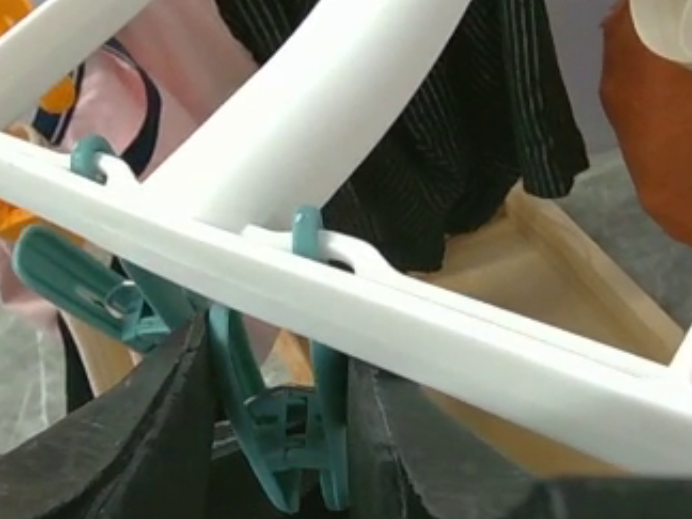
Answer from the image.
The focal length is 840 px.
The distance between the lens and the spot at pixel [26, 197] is 158 millimetres.
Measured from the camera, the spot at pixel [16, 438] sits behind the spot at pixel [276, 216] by 525 millimetres.
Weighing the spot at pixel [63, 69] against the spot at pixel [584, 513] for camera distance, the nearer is the spot at pixel [584, 513].
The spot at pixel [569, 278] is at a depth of 647 millimetres.
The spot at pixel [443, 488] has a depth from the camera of 78 millimetres.
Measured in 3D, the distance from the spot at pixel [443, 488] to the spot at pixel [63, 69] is 161 millimetres.
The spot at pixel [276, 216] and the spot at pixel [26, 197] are 50 millimetres apart.
